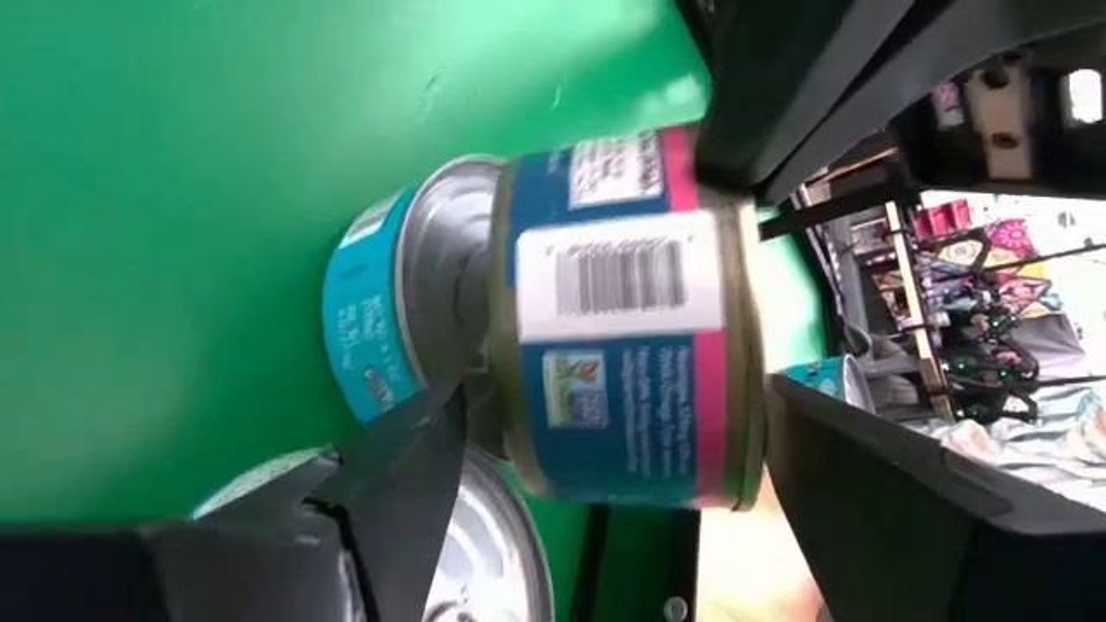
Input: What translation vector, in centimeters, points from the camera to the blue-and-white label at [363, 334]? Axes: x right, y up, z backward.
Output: (-4.1, -0.5, -12.4)
